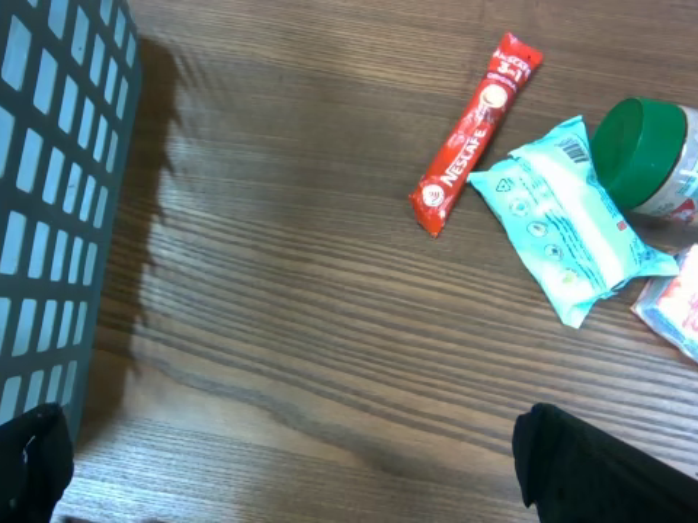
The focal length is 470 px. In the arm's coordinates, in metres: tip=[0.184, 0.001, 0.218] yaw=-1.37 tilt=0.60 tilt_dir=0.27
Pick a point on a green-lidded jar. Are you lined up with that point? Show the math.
Green-lidded jar: at (678, 154)
Spot straight below the gripper: (314, 358)
Gap right in the image: about 0.208 m
Gap up in the image: about 0.119 m
Image right, in the arm's axes = (cos(yaw), sin(yaw)) = (cos(-1.37), sin(-1.37)) = (0.199, -0.980)
Image up, in the arm's axes = (-sin(yaw), cos(yaw)) = (0.980, 0.199)
Move = gap right * image right + gap up * image up = 0.208 * (0.199, -0.980) + 0.119 * (0.980, 0.199) = (0.158, -0.180) m
New position = tip + move = (0.184, 0.001) + (0.158, -0.180) = (0.342, -0.179) m
Distance to move = sqrt(0.158^2 + (-0.180)^2) = 0.240 m
Lined up (within 0.02 m)? 0.240 >= 0.02, so no
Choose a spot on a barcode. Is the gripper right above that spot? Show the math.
Barcode: at (570, 146)
Spot straight below the gripper: (314, 358)
Gap right in the image: about 0.165 m
Gap up in the image: about 0.137 m
Image right, in the arm's axes = (cos(yaw), sin(yaw)) = (cos(-1.37), sin(-1.37)) = (0.199, -0.980)
Image up, in the arm's axes = (-sin(yaw), cos(yaw)) = (0.980, 0.199)
Move = gap right * image right + gap up * image up = 0.165 * (0.199, -0.980) + 0.137 * (0.980, 0.199) = (0.167, -0.134) m
New position = tip + move = (0.184, 0.001) + (0.167, -0.134) = (0.351, -0.133) m
Distance to move = sqrt(0.167^2 + (-0.134)^2) = 0.214 m
Lined up (within 0.02 m)? 0.214 >= 0.02, so no
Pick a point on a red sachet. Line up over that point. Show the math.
Red sachet: at (516, 58)
Spot straight below the gripper: (314, 358)
Gap right in the image: about 0.144 m
Gap up in the image: about 0.211 m
Image right, in the arm's axes = (cos(yaw), sin(yaw)) = (cos(-1.37), sin(-1.37)) = (0.199, -0.980)
Image up, in the arm's axes = (-sin(yaw), cos(yaw)) = (0.980, 0.199)
Move = gap right * image right + gap up * image up = 0.144 * (0.199, -0.980) + 0.211 * (0.980, 0.199) = (0.235, -0.099) m
New position = tip + move = (0.184, 0.001) + (0.235, -0.099) = (0.419, -0.098) m
Distance to move = sqrt(0.235^2 + (-0.099)^2) = 0.255 m
Lined up before moving (within 0.02 m)? 0.255 >= 0.02, so no
